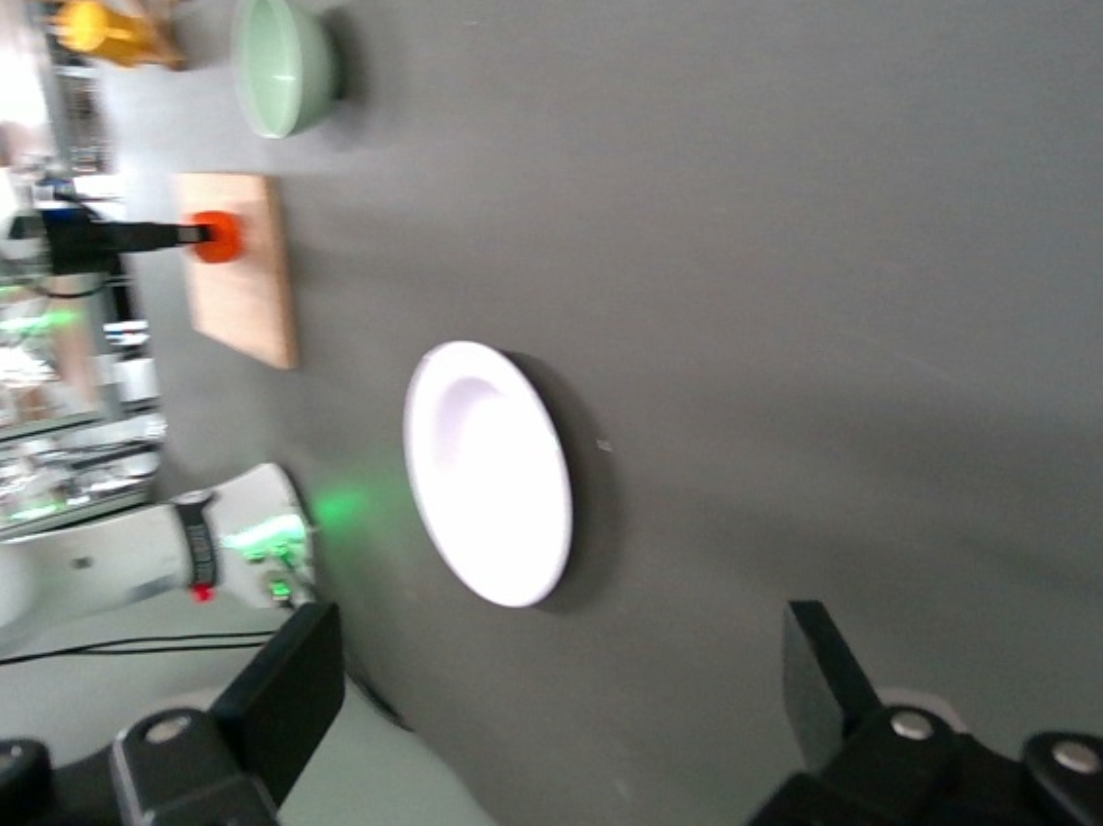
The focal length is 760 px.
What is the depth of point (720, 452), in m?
0.47
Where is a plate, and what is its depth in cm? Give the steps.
Position in the image: (486, 464)
Edge pixels: (445, 343), (531, 602)
Apparent size = √((531 - 445)² + (602 - 343)²) = 273 px
Real size ≈ 21.9 cm
Depth = focal length · real size / apparent size = 760 · 21.9 / 273 = 61.0 cm
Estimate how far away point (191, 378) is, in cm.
130.3
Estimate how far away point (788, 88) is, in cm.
39.0
